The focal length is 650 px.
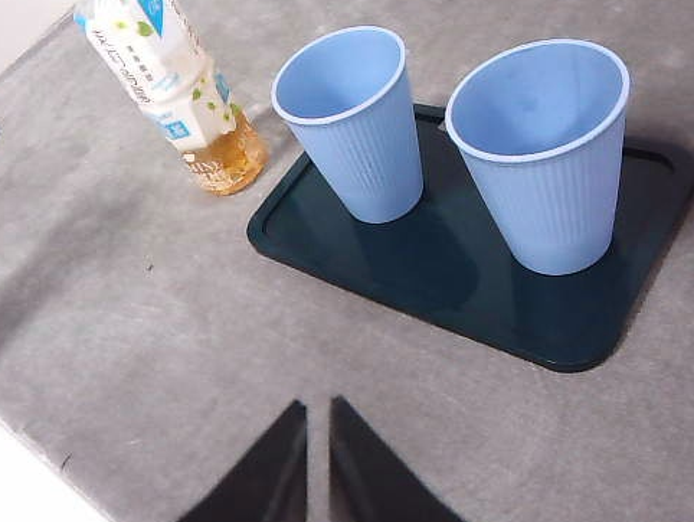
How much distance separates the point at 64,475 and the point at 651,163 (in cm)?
41.7

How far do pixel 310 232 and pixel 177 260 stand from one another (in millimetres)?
113

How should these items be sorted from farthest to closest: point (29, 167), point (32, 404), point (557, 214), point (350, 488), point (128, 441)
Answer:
point (29, 167) > point (32, 404) > point (128, 441) > point (557, 214) > point (350, 488)

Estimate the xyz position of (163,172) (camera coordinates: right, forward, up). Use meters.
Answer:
(-0.165, 0.578, 0.080)

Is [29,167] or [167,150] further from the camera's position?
[29,167]

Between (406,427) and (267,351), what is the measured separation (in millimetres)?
110

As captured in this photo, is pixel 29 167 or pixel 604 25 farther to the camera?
pixel 29 167

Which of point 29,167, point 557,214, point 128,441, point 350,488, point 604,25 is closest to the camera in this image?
point 350,488

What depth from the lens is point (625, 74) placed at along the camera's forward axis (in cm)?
30.2

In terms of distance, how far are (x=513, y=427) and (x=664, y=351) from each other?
0.276 feet

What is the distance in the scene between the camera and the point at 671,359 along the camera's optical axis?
13.08 inches

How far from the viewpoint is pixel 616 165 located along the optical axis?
0.322m

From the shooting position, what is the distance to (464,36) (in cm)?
54.4

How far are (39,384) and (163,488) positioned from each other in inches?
6.01

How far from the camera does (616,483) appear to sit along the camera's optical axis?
0.307 metres

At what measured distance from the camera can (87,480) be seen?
0.404 metres

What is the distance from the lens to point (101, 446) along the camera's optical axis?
417 millimetres

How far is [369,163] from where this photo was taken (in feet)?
1.291

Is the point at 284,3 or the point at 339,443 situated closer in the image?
the point at 339,443

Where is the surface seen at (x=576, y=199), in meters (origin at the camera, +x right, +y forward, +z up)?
(0.110, 0.319, 0.029)

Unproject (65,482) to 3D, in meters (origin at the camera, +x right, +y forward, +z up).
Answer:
(-0.180, 0.409, -0.142)

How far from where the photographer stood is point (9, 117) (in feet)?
2.467

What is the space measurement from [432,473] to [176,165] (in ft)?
1.208
